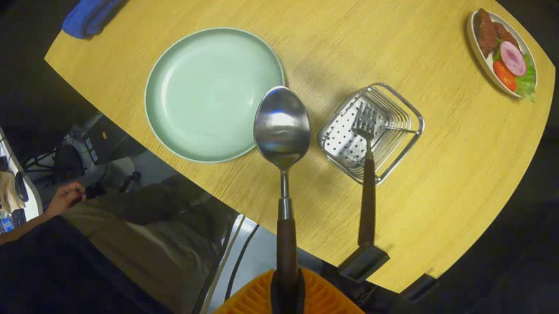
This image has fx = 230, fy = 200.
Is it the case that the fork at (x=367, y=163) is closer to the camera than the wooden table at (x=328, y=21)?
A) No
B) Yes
B

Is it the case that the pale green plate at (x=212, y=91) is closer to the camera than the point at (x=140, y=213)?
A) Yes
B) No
A

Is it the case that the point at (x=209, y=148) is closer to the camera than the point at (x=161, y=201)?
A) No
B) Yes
B

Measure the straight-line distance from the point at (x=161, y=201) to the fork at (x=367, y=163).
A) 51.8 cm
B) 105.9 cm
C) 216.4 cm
A

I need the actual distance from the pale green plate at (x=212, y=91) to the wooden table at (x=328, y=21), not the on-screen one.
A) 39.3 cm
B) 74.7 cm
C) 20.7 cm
C

